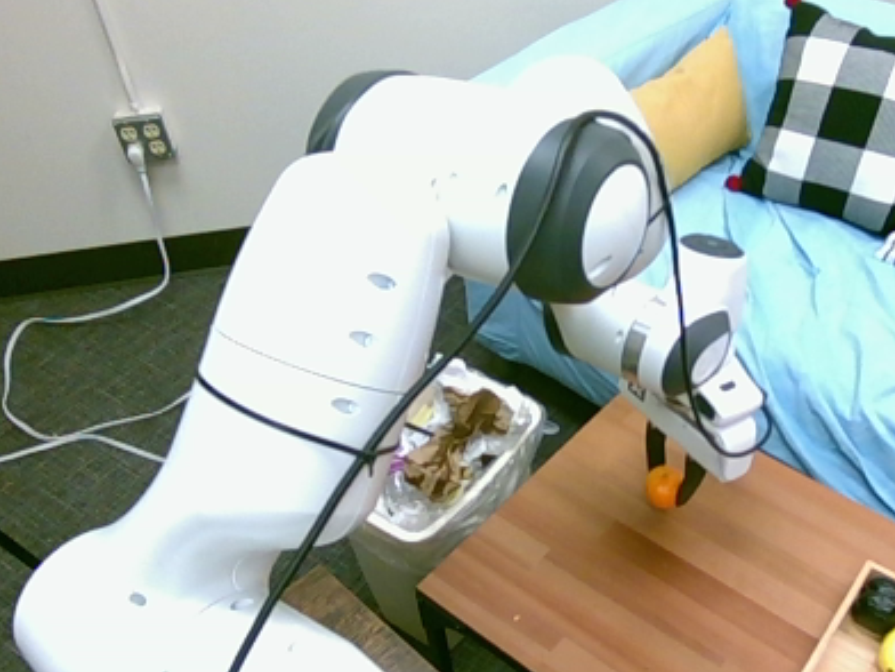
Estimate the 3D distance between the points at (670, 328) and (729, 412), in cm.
14.6
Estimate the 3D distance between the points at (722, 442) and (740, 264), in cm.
19.1
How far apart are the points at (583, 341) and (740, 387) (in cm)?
19.4
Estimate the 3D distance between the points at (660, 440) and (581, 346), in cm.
24.3
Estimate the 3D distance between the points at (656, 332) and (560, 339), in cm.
10.7
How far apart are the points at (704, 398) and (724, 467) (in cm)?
8.4
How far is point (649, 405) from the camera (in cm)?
108.5
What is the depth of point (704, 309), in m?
0.878
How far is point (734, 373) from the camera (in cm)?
98.9
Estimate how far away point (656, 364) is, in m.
0.868
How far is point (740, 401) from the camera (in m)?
0.967
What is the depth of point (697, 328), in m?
0.861
